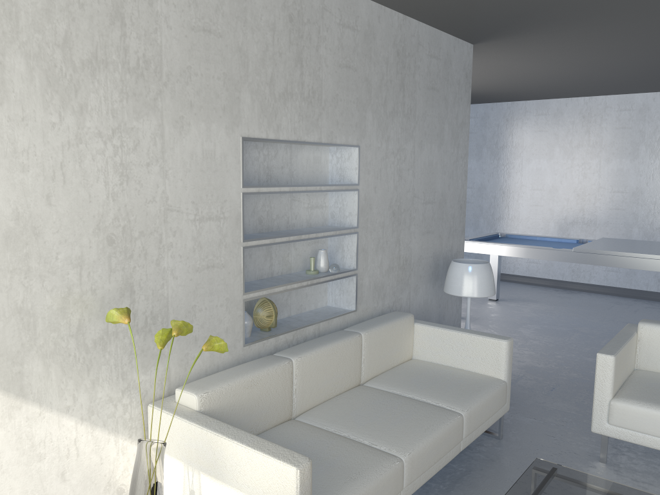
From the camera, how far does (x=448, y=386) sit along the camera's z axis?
3.08m

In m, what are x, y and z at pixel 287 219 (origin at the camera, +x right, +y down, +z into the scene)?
(-0.24, -0.16, 3.21)

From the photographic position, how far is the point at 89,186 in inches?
80.5

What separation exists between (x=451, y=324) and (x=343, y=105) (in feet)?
7.04

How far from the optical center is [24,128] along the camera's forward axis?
1.85m

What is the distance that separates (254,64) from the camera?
2.62 m

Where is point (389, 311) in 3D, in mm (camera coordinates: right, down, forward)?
(393, 422, 3765)

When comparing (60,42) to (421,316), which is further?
(421,316)

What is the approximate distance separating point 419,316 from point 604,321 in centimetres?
294

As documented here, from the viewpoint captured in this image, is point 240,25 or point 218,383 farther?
point 240,25

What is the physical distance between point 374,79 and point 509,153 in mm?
5058

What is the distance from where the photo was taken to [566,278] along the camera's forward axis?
7.60 meters

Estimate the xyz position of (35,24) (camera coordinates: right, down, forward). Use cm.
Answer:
(-95, -72, 185)

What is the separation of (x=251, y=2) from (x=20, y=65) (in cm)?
111

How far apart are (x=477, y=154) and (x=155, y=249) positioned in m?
6.69

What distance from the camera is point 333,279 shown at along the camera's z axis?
3.24 meters

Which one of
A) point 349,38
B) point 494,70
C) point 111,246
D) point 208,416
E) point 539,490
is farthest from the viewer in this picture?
point 494,70

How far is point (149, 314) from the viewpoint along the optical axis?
2.29m

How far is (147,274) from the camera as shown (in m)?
2.27

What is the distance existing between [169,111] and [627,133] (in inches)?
253

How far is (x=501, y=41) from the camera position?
14.0ft

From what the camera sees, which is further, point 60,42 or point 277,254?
point 277,254

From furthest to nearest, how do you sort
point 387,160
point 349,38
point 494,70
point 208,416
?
point 494,70
point 387,160
point 349,38
point 208,416
